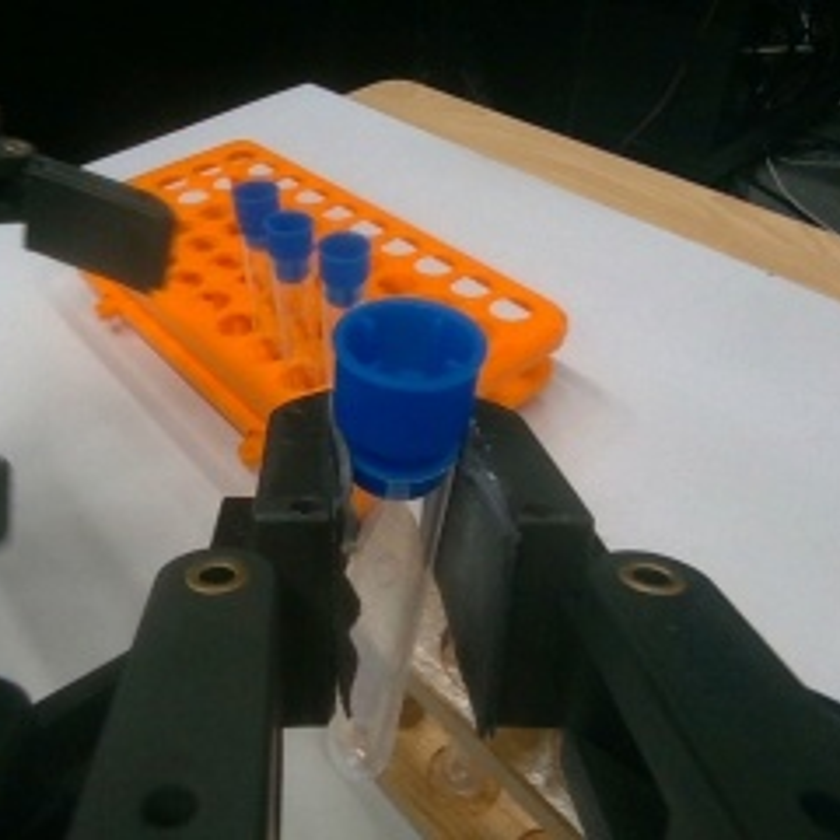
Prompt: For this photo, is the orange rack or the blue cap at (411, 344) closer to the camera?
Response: The blue cap.

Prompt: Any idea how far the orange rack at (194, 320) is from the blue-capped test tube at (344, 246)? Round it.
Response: 4 inches.

